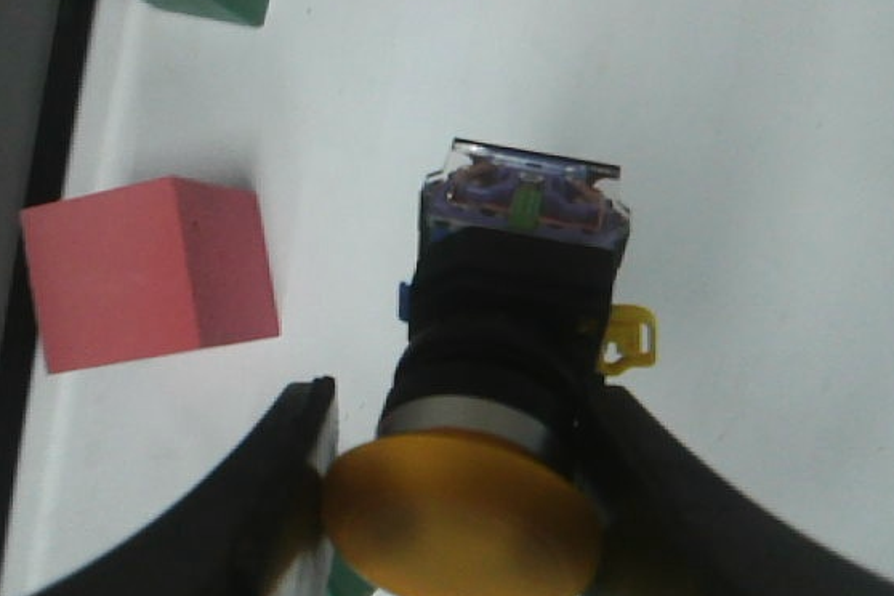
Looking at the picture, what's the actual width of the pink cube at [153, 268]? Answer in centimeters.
6 centimeters
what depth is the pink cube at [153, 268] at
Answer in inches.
10 inches
